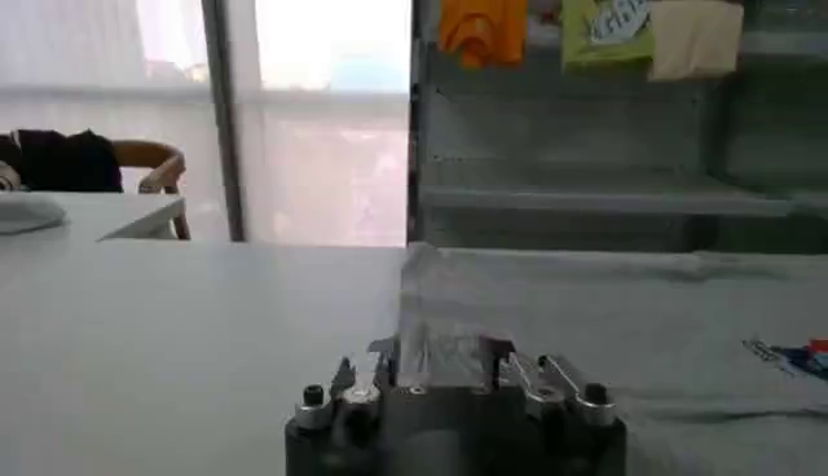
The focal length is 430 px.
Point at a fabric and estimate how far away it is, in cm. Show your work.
Position in the image: (696, 25)
Edge pixels: (655, 40), (739, 40)
Size in pixels = 739 − 655 = 84 px
True size ≈ 18.3 cm
Distance from the camera = focal length × true size ÷ size in pixels = 430 × 18.3 ÷ 84 = 93.7 cm
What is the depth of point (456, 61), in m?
1.257
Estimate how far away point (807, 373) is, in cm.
28.2
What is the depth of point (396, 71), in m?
1.457
